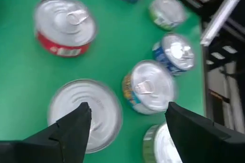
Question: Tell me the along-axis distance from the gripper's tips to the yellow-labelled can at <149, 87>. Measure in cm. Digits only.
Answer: 12.6

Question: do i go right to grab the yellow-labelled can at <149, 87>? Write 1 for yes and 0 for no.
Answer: 1

